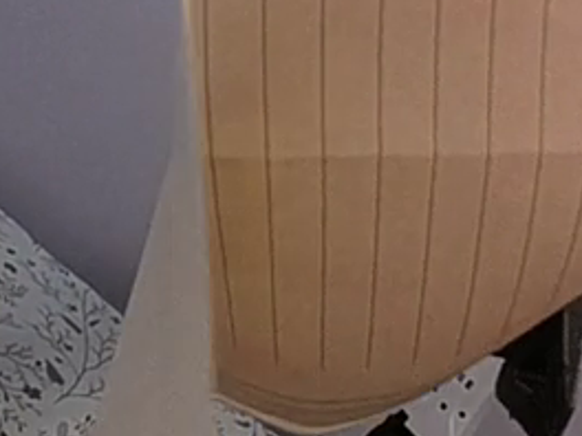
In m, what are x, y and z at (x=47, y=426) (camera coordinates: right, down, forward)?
(-0.191, 0.172, 0.571)

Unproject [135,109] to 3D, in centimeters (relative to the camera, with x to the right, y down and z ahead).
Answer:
(-19.1, -13.3, 90.3)

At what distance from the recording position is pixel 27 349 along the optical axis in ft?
2.13

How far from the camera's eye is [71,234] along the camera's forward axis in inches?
36.51

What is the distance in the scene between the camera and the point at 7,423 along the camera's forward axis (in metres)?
0.54

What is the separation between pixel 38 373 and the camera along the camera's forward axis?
629mm

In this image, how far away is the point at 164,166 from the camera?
902 millimetres

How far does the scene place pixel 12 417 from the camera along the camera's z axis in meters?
0.55

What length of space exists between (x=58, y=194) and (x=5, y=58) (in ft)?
0.65

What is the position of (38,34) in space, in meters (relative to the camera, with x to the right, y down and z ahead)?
(-0.326, -0.236, 0.914)

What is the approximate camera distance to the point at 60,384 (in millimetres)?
639

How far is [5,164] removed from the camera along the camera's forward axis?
93.4 centimetres

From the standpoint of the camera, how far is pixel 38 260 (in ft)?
2.71
